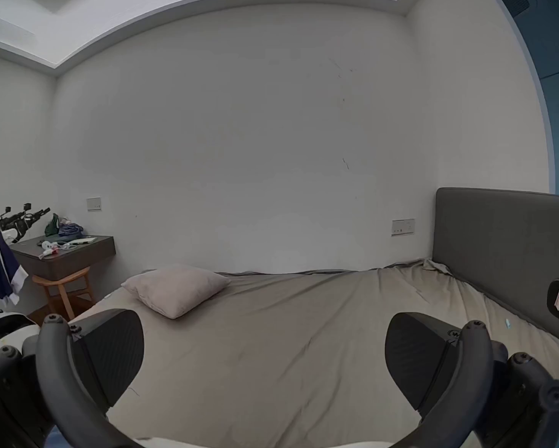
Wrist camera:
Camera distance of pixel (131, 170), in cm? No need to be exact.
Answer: I'd say 120 cm.
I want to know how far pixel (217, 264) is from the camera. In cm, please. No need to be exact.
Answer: Roughly 131 cm.
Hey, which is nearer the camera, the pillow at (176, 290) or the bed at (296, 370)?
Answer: The bed sits closer.
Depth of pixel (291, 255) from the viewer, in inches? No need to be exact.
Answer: Around 51 in.
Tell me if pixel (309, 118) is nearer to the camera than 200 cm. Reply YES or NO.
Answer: YES
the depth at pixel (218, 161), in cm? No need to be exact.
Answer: Its depth is about 119 cm.
